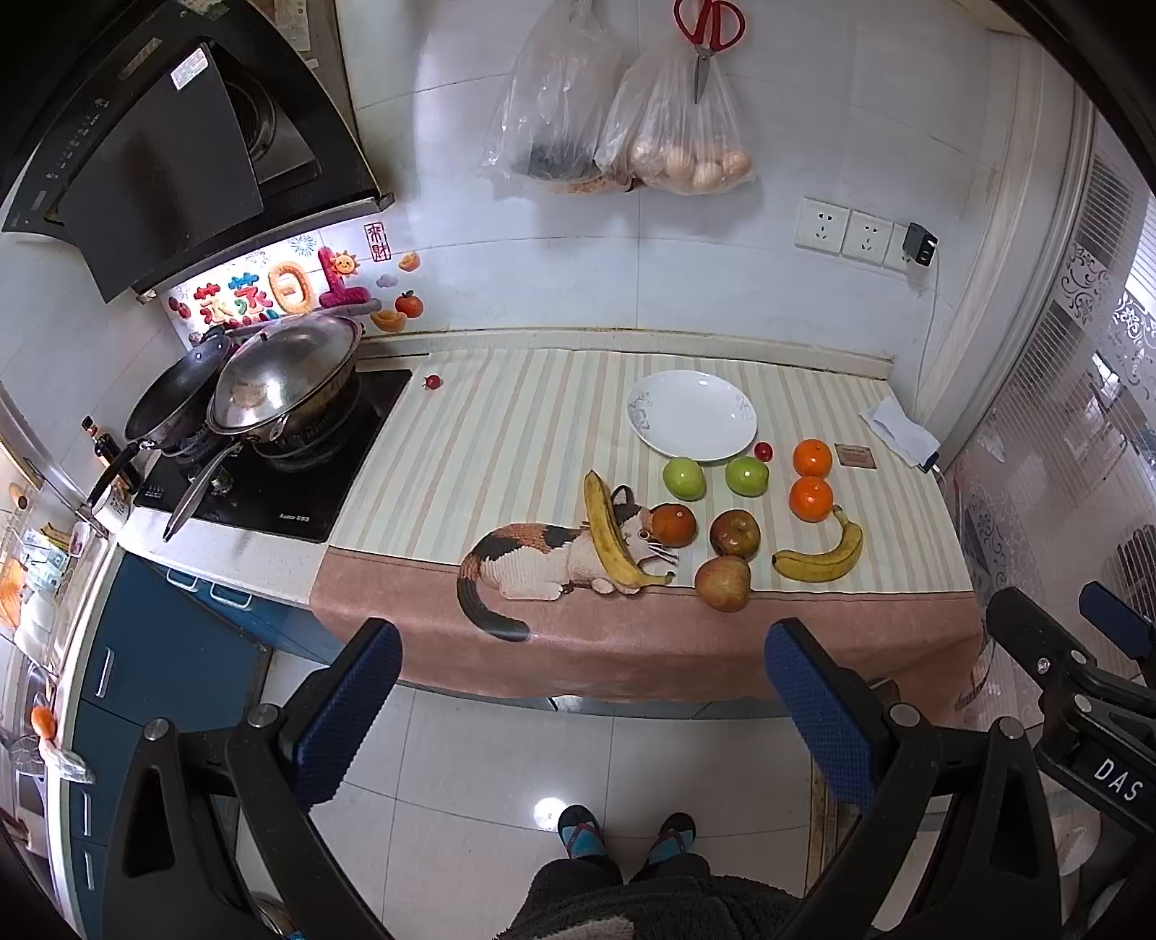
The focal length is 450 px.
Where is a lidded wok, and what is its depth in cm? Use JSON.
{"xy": [285, 379], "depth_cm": 56.1}
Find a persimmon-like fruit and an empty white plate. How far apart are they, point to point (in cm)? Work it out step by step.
Persimmon-like fruit: at (675, 523), depth ≈ 53.8 cm
Empty white plate: at (692, 424), depth ≈ 69.3 cm
Difference in the image plane ≈ 16.1 cm
Depth difference = 69.3 − 53.8 = 15.5 cm
Distance = √(difference in the image plane² + depth difference²) = √(16.1² + 15.5²) = 22.3 cm
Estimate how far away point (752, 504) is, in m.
0.601
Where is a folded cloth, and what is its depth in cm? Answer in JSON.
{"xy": [897, 430], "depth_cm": 65.2}
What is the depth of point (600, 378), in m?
0.782
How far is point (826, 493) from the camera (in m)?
0.557
